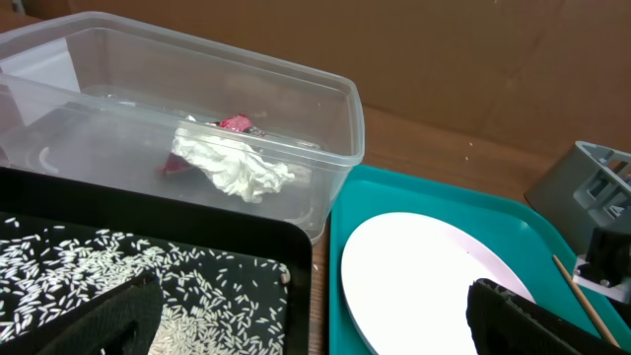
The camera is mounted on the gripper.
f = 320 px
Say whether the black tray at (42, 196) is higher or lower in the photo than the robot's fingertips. Higher
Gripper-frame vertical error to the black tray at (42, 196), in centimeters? Down 5.0 centimeters
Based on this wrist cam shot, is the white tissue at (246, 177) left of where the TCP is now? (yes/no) Yes
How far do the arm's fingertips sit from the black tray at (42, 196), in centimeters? 26.2 centimeters
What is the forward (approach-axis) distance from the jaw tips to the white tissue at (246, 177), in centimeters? 17.5 centimeters
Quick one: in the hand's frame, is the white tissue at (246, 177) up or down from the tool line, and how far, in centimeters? Down 4.7 centimeters
